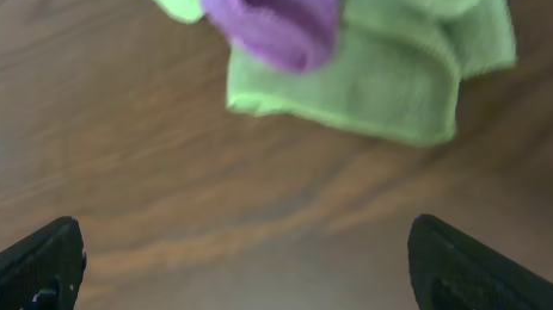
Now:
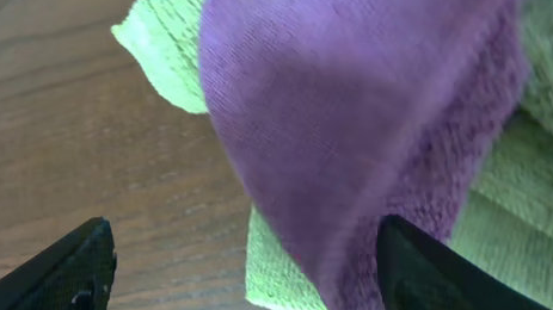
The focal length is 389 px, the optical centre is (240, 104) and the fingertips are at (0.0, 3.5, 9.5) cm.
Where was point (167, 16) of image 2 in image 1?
out of view
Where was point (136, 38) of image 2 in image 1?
out of view
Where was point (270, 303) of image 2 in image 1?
[238, 95]
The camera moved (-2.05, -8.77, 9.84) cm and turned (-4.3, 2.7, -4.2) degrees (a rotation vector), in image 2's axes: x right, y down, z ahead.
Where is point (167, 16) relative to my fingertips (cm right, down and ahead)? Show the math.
In image 1: out of view, so can't triangulate
Estimated depth ≈ 17.8 cm
Right of the camera = (x - centre x) × depth / focal length = (167 - 240) × 17.8 / 389 = -3.3 cm
Down from the camera = (y - centre y) × depth / focal length = (16 - 104) × 17.8 / 389 = -4.0 cm
From the fingertips = (right, down, depth) - fingertips = (-3.3, -4.0, 17.8) - (0.0, 3.5, 9.5) = (-3.3, -7.5, 8.3) cm
Would the fingertips close on that exact spot? no
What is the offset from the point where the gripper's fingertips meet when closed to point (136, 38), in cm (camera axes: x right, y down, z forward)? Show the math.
In image 1: out of view, so can't triangulate
Estimated depth ≈ 18.9 cm
Right of the camera = (x - centre x) × depth / focal length = (136 - 240) × 18.9 / 389 = -5.1 cm
Down from the camera = (y - centre y) × depth / focal length = (38 - 104) × 18.9 / 389 = -3.2 cm
From the fingertips = (right, down, depth) - fingertips = (-5.1, -3.2, 18.9) - (0.0, 3.5, 9.5) = (-5.1, -6.7, 9.4) cm
Would the fingertips close on that exact spot? no
